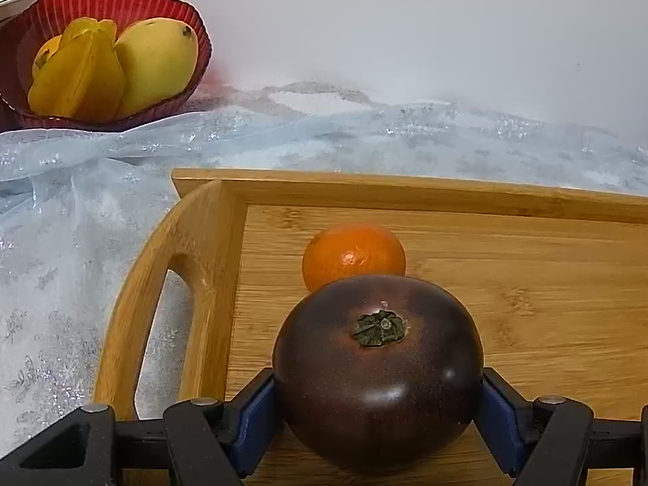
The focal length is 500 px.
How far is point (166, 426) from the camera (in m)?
0.088
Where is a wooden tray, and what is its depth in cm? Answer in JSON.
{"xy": [571, 282], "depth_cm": 24.8}
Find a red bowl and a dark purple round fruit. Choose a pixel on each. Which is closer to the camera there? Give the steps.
Red bowl: at (124, 3), depth ≈ 42.3 cm
Dark purple round fruit: at (378, 360), depth ≈ 12.4 cm
Depths: 12.4 < 42.3
Closer: dark purple round fruit
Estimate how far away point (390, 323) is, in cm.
13.2
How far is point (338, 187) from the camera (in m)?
0.269
